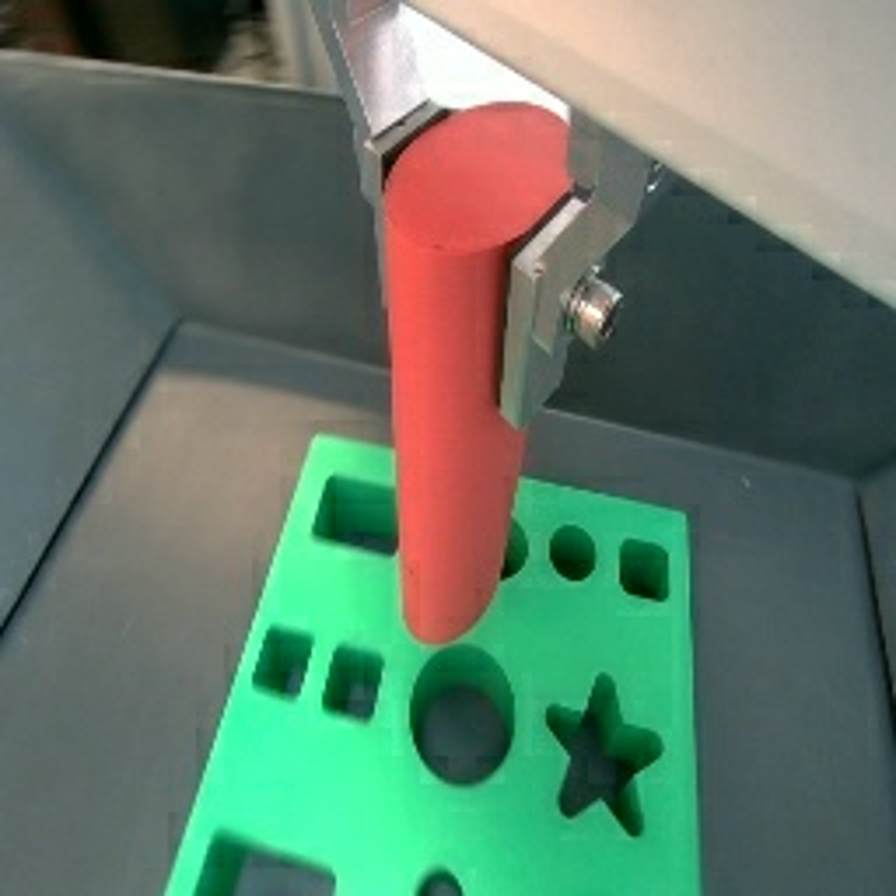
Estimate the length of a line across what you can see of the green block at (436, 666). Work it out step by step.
Physical size ≈ 23.3 cm
Endpoints: (239, 666), (691, 666)
Apparent size = 691 − 239 = 452 px
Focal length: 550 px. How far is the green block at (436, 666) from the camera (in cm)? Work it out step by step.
Distance = focal length × physical size / apparent size = 550 × 23.3 / 452 = 28.4 cm
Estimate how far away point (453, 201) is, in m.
0.112
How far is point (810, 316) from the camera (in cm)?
32.9
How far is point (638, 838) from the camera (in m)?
0.244
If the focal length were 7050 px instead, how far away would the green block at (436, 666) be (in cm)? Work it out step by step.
Distance = focal length × physical size / apparent size = 7050 × 23.3 / 452 = 363.4 cm
